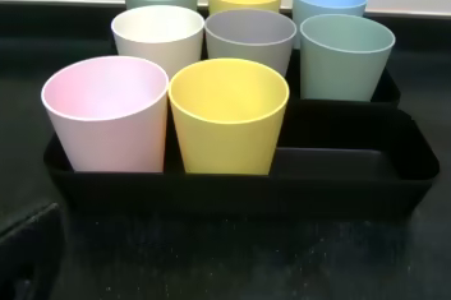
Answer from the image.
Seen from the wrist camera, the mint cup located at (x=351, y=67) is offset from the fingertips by 7.3 cm right.
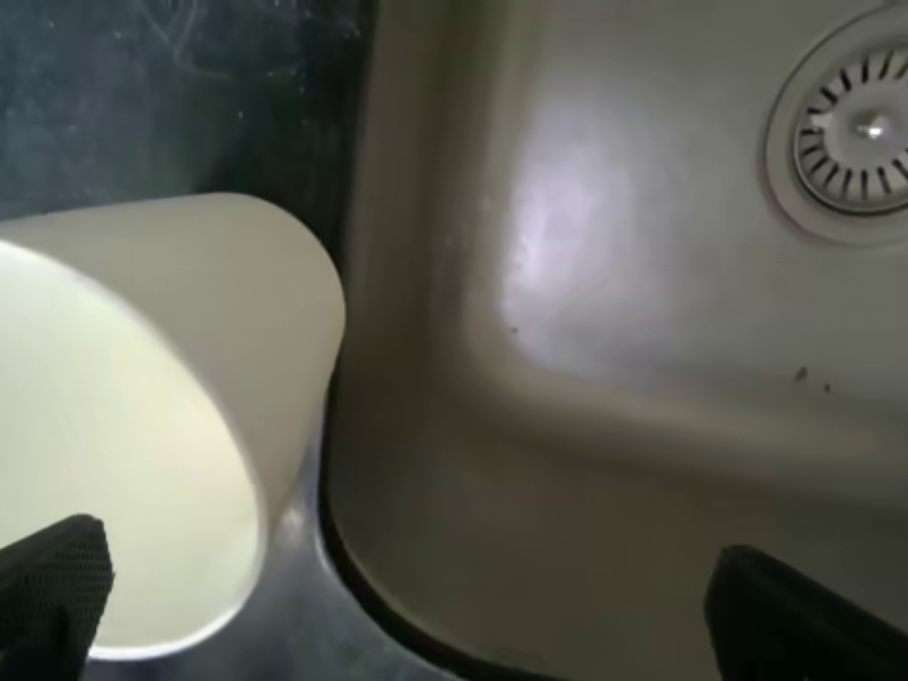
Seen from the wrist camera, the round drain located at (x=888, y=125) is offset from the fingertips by 22.6 cm right.
